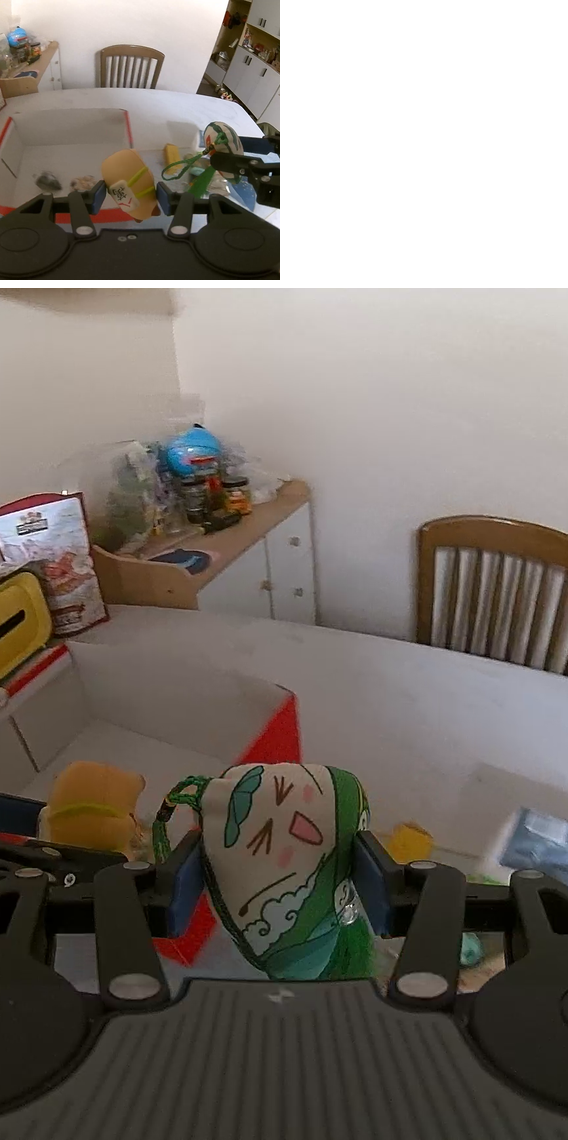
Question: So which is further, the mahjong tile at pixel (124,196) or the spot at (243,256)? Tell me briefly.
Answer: The mahjong tile at pixel (124,196) sits farther back.

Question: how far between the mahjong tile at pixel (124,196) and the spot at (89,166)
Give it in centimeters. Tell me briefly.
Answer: My estimate is 24.2 cm.

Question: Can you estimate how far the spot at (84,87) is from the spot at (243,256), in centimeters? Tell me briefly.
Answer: 131.4 cm

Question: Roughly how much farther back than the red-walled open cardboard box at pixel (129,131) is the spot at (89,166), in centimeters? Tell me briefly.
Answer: Around 4.7 cm, I think.

